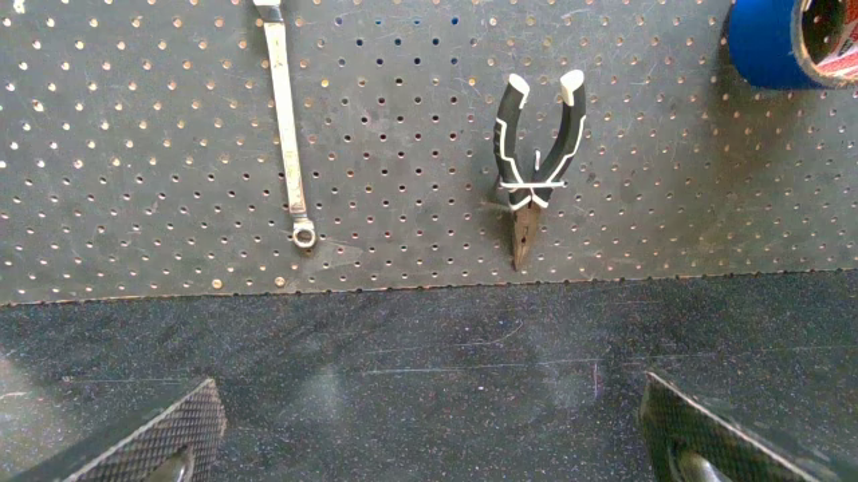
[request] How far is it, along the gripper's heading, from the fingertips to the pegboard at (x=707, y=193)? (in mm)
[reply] 282 millimeters
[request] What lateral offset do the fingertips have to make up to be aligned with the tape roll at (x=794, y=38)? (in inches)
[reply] Right: 8.4 inches
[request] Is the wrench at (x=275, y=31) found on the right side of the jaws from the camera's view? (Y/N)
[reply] N
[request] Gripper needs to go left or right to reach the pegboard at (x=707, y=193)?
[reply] Right
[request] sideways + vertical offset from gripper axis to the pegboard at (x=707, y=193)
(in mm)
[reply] Right: 220 millimeters, down: 49 millimeters
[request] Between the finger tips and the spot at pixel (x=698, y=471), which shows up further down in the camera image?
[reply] The spot at pixel (x=698, y=471)
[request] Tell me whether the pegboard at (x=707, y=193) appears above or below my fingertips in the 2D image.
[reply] Above
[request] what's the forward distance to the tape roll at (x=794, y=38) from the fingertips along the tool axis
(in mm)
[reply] 237 millimeters
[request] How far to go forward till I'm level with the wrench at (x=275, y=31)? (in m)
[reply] 0.231 meters
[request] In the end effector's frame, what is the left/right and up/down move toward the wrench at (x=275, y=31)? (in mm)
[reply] Left: 107 millimeters, up: 72 millimeters
